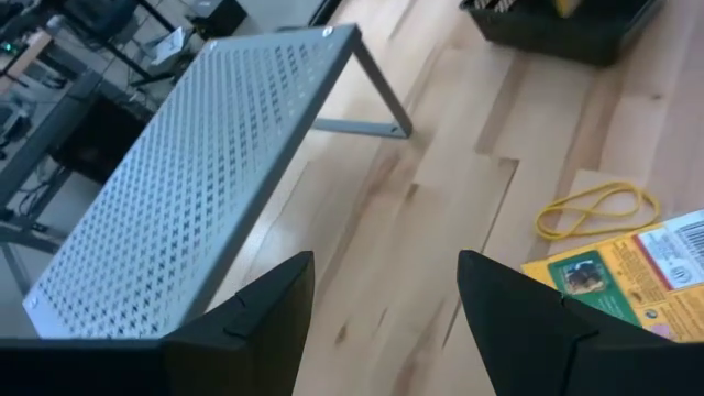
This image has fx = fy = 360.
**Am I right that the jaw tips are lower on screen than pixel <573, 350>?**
No.

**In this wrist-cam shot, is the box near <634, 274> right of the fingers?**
Yes.

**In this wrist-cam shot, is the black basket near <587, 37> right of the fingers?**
Yes.

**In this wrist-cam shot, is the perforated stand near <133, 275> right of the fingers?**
No.

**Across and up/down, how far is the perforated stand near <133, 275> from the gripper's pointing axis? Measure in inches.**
Move the gripper 6.7 inches left and 3.3 inches down.

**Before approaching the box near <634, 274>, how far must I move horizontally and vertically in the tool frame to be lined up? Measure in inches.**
In the end effector's frame, pointing the fingers straight at the box near <634, 274> calls for a shift of 6.5 inches right and 2.5 inches down.

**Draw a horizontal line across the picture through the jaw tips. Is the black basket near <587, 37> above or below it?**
The black basket near <587, 37> appears above the jaw tips in the picture.

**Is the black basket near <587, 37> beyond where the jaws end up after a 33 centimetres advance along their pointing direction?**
No.

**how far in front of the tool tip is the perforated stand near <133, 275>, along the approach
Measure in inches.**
I'd say 4.9 inches.

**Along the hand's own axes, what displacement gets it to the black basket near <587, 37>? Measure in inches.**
In the end effector's own frame, reaching the black basket near <587, 37> takes a move of 7.0 inches right, 3.2 inches up and 8.6 inches forward.

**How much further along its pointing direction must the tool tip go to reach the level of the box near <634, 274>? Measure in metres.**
Still 0.095 metres.

